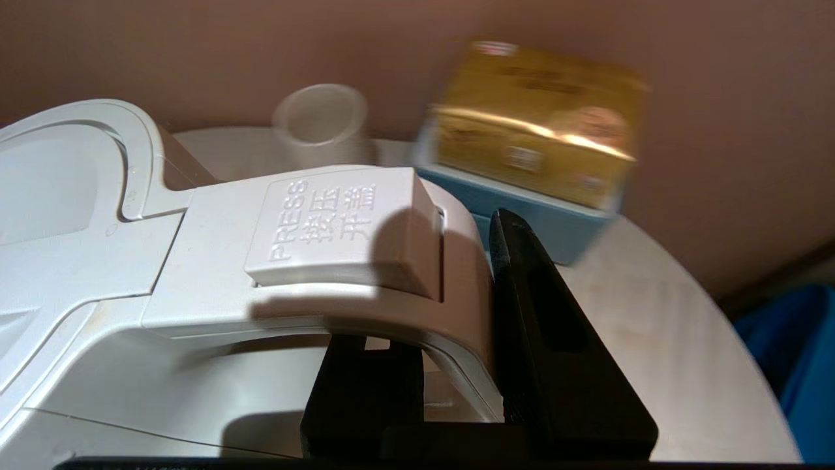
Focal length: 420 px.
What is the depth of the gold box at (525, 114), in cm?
27.9
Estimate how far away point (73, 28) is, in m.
0.40
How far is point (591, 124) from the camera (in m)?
0.27
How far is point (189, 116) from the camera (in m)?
0.49
